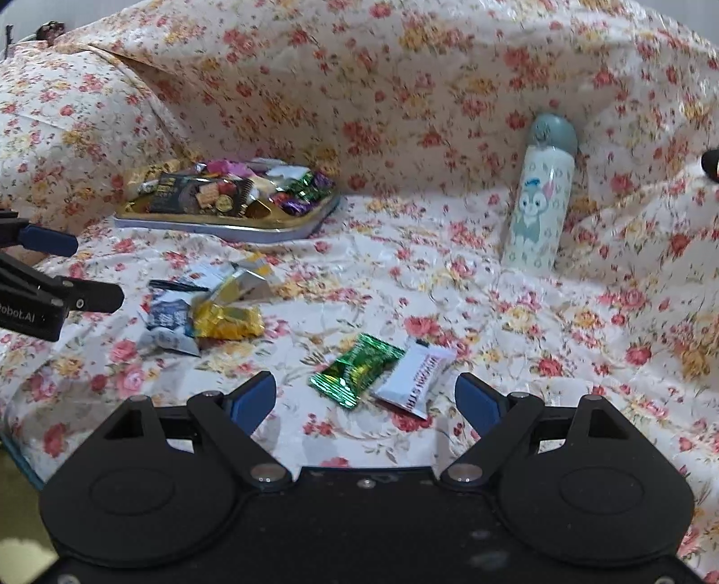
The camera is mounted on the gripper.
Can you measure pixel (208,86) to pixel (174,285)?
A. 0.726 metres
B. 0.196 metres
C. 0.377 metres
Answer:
C
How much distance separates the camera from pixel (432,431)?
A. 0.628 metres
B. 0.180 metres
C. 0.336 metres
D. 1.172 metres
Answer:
B
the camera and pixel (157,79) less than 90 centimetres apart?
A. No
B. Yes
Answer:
B
